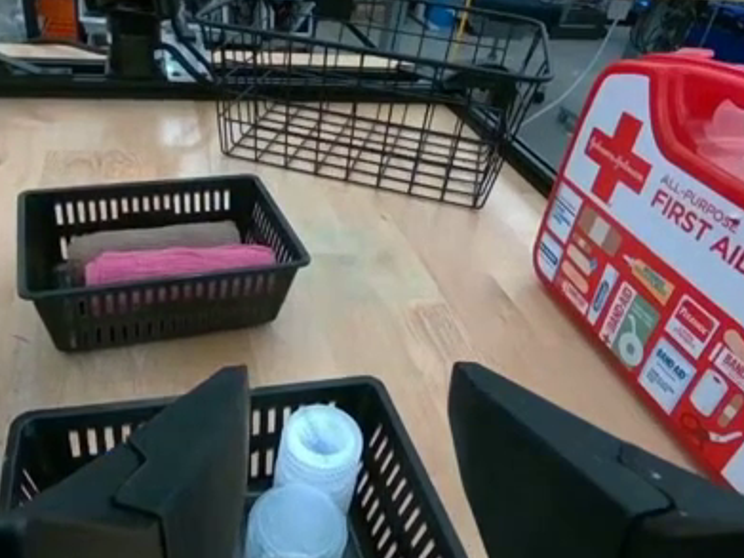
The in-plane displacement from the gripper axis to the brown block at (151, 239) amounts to 0.100 metres to the left and 0.051 metres down.
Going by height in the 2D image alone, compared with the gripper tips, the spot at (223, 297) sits higher.
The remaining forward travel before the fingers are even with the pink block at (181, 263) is 0.237 metres.
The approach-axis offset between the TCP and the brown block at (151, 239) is 0.280 metres.
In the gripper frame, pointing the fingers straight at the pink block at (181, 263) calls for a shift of 0.073 metres to the left and 0.054 metres down.
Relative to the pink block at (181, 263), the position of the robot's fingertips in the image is lower.
